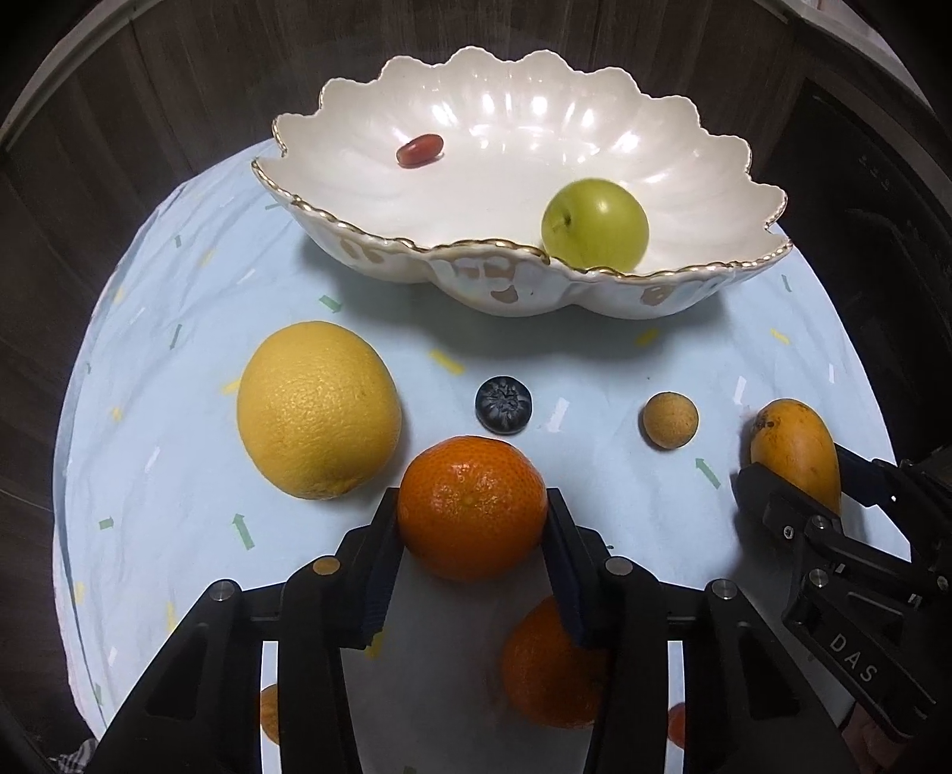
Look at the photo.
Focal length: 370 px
The width across the tangerine near column 470, row 503 works out to 4.2 cm.
